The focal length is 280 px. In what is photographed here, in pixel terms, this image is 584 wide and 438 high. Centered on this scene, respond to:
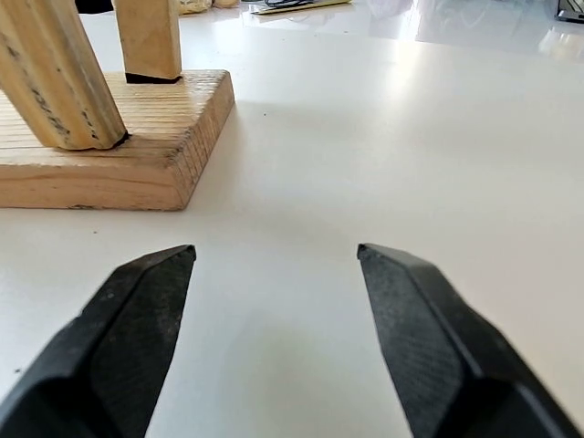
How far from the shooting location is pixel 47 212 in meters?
0.150

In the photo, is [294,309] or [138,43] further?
[138,43]

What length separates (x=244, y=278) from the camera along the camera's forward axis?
0.115 metres

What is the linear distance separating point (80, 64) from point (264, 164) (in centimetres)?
9.8

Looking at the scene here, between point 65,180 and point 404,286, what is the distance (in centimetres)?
16.4

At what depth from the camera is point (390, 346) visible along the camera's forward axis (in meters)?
0.078

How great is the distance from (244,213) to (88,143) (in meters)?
0.087

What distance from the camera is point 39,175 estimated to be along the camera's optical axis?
5.51 inches

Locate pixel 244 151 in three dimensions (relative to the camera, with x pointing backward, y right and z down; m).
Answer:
(-0.187, -0.029, -0.057)

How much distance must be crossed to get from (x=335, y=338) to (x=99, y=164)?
0.135m

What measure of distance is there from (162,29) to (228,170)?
108mm

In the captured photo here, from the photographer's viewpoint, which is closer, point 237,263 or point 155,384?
point 155,384

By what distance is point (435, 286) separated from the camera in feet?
0.211

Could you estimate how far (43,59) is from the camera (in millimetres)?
116

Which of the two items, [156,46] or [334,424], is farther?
[156,46]

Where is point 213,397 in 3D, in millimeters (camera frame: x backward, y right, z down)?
(-86, -23, 50)

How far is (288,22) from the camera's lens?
43.8cm

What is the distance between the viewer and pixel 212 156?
0.185m

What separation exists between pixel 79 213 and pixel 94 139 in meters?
0.040

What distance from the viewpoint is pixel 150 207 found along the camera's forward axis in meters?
0.148

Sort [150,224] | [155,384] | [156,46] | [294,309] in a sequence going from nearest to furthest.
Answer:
1. [155,384]
2. [294,309]
3. [150,224]
4. [156,46]

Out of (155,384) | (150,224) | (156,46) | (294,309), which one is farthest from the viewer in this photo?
(156,46)

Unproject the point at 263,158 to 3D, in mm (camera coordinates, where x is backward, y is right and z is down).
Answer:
(-179, -15, -50)
